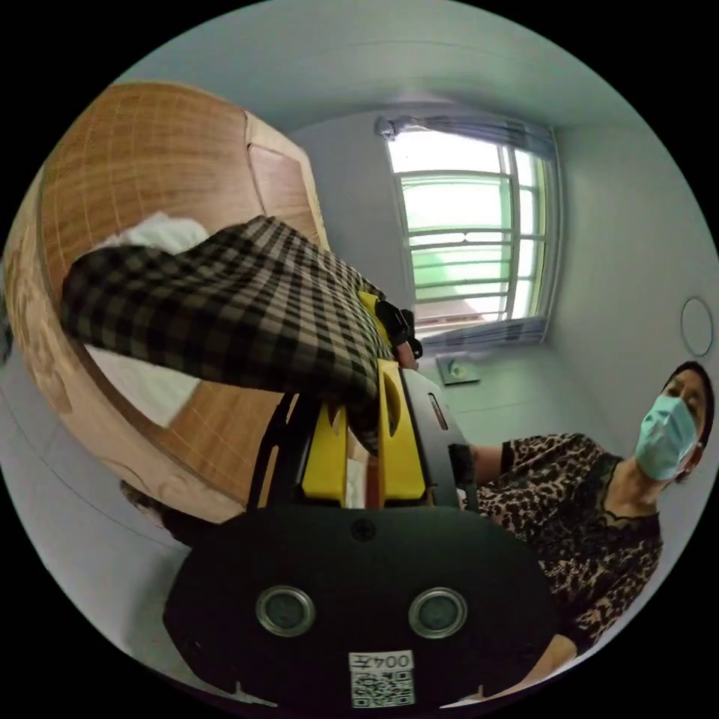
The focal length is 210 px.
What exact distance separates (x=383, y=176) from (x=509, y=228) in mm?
1722

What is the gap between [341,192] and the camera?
1.86m

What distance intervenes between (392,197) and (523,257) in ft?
6.52

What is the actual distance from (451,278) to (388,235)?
1043mm

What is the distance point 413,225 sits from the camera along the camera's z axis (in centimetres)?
214.6

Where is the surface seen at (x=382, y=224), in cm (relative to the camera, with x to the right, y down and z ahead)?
(23.6, -162.0, 208.8)

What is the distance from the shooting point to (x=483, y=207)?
6.235ft

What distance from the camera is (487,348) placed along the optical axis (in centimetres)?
293.4

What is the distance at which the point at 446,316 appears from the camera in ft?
9.65

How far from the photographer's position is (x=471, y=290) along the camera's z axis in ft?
8.69

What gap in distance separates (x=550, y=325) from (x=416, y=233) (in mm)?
2542

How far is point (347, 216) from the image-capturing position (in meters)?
2.03

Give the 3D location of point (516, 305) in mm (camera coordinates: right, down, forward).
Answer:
(2392, -942, 2683)

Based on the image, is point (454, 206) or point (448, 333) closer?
point (454, 206)

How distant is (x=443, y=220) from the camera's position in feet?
6.84

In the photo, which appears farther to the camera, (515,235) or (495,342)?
(495,342)

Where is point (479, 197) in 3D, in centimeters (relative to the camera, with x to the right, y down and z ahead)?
(142.7, -204.8, 182.4)

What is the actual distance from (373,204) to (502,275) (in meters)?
2.00

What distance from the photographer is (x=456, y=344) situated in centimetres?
295.8

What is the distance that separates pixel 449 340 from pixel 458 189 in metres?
2.03

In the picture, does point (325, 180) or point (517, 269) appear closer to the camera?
point (325, 180)
